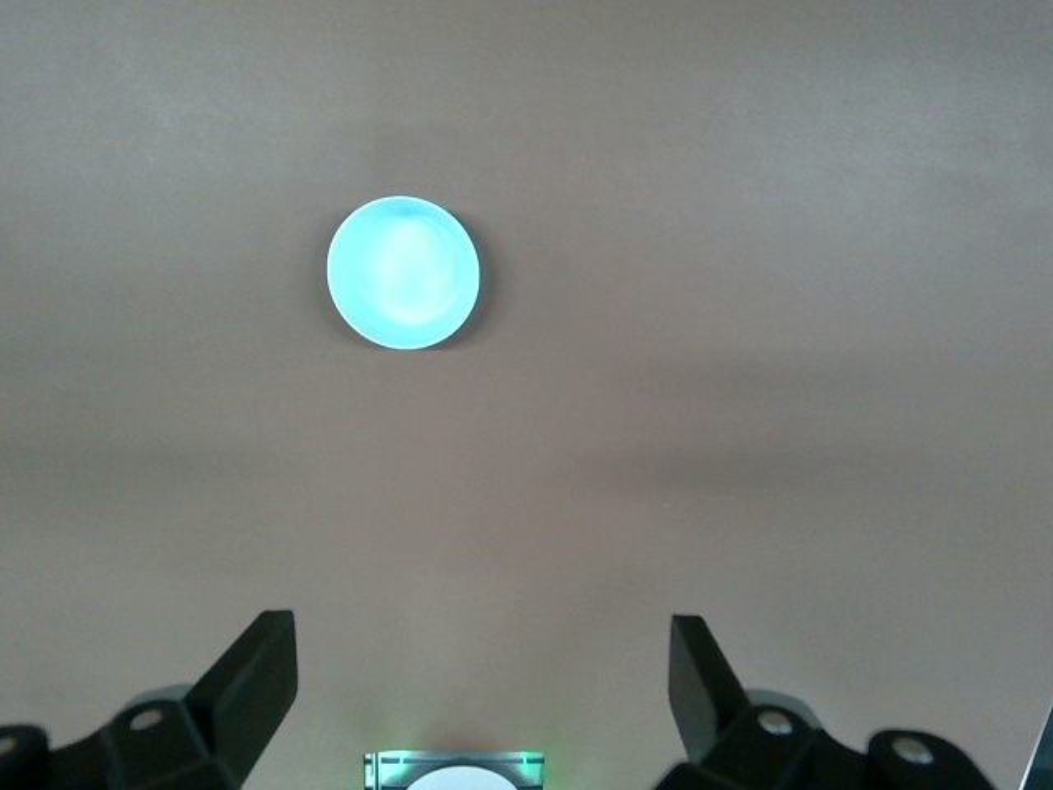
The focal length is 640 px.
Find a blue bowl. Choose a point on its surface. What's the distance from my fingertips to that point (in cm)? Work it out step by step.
Where the fingertips would meet: at (488, 629), depth ≈ 16.4 cm
Blue bowl: at (403, 262), depth ≈ 54.2 cm
Forward = object depth - fingertip depth = 54.2 - 16.4 = 37.8 cm
Right of the fingertips ≈ -9.7 cm
Down from the fingertips ≈ -17.5 cm
Distance = sqrt(forward^2 + right^2 + down^2) = sqrt(37.8^2 + (-9.7)^2 + (-17.5)^2) = 42.8 cm
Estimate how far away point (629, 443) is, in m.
0.593
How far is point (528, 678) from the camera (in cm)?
65.1
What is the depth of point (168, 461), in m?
0.574
